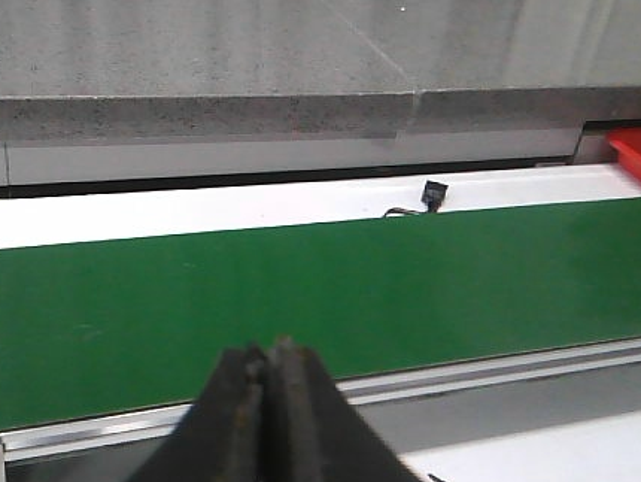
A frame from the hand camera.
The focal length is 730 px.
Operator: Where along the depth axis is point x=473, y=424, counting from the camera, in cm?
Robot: 50.1 centimeters
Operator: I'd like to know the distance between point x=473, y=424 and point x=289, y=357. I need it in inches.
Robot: 16.5 inches
